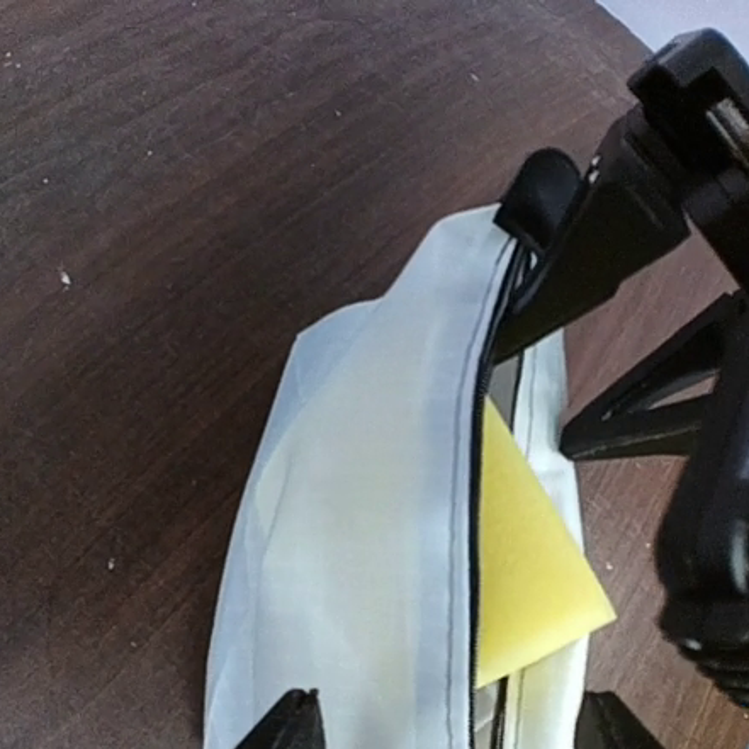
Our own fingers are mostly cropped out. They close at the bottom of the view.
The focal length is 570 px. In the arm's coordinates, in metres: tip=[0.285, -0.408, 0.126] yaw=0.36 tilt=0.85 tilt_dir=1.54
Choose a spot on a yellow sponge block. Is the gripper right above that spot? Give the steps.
Yellow sponge block: at (540, 593)
Spot straight below the gripper: (409, 705)
Gap right in the image ≈ 0.039 m
Gap up in the image ≈ 0.026 m
Image right, in the arm's axes = (cos(yaw), sin(yaw)) = (cos(0.36), sin(0.36)) = (0.936, 0.352)
Image up, in the arm's axes = (-sin(yaw), cos(yaw)) = (-0.352, 0.936)
Move = gap right × image right + gap up × image up = 0.039 × (0.936, 0.352) + 0.026 × (-0.352, 0.936) = (0.027, 0.038) m
Goal = tip + move = (0.285, -0.408) + (0.027, 0.038) = (0.312, -0.370) m
Length of the move = √(0.027² + 0.038²) = 0.047 m
Lined up (within 0.02 m)? 0.047 ≥ 0.02, so no
